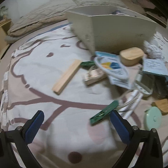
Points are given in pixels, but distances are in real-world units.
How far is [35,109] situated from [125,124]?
0.515 ft

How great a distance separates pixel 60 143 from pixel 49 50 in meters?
0.279

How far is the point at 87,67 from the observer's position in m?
0.186

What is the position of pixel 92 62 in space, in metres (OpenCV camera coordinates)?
(0.019, -0.047, 0.164)

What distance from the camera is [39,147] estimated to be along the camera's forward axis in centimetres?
9.1

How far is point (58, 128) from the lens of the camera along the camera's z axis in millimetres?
117

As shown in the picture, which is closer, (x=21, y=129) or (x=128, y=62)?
(x=21, y=129)

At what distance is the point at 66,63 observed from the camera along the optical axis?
0.659ft

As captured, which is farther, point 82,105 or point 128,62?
point 128,62

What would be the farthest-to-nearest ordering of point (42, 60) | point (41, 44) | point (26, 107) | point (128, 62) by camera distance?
point (41, 44)
point (42, 60)
point (128, 62)
point (26, 107)

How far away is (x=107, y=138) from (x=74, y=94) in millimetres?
101

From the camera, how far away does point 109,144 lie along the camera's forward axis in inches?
3.78

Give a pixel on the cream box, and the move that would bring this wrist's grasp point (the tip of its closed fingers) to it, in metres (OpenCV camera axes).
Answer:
(119, 29), offset (0.102, -0.173, 0.018)

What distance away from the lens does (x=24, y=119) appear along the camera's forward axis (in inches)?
4.58

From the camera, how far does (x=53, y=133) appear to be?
111 mm

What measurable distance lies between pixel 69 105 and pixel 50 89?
0.059 metres

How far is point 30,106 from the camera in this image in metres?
0.137

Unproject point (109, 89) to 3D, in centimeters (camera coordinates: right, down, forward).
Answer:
(5.0, 1.0, 14.9)
